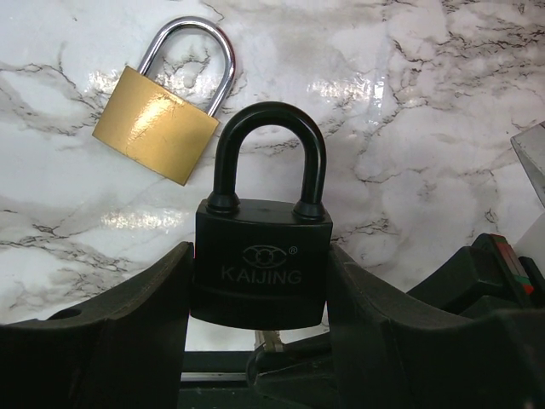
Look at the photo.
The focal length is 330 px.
> The length of the brass padlock located at (157, 123) is what?
Options: 10.0 cm | 16.4 cm
10.0 cm
> Let me check the distance from the black padlock located at (260, 256) to the silver key blade located at (271, 341).
Options: 14.7 cm | 6.9 cm
6.9 cm
